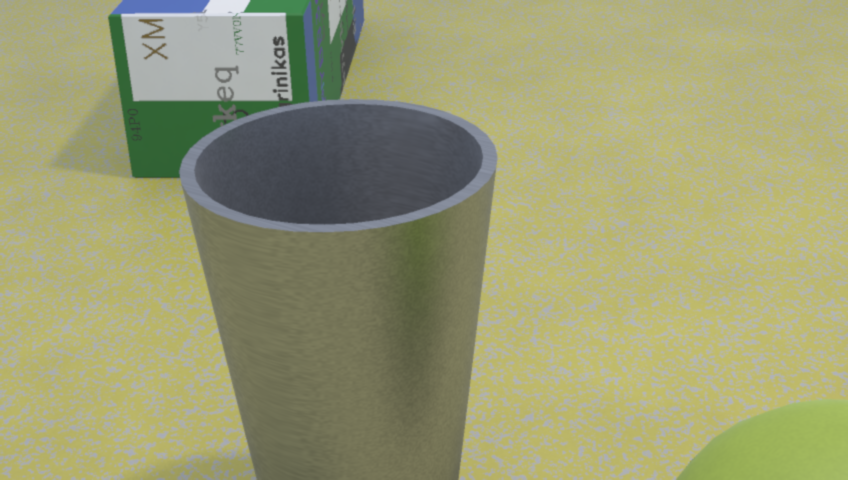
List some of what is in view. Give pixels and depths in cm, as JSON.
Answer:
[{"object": "box", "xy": [222, 66], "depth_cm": 44.4}]

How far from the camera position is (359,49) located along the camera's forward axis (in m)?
0.592

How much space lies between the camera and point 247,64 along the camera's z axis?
1.455 ft

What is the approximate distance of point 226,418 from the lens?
332 mm

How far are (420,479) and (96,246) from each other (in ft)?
0.640

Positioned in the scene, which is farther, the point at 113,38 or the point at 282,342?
the point at 113,38

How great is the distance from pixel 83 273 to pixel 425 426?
185 mm

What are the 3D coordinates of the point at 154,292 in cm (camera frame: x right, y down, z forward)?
(-8.7, 1.7, 39.2)

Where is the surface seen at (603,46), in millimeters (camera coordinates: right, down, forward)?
(86, -93, 587)

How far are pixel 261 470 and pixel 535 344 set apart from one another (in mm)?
111

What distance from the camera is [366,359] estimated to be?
0.244 metres

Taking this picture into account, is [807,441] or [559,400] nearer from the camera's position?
[807,441]

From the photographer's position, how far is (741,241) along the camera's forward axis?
0.413 metres

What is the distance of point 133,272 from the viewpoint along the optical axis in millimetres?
404

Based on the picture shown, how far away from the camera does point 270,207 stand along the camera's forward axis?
284 mm

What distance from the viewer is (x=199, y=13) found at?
436 mm

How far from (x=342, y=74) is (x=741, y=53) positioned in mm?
189

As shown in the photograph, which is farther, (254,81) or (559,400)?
(254,81)
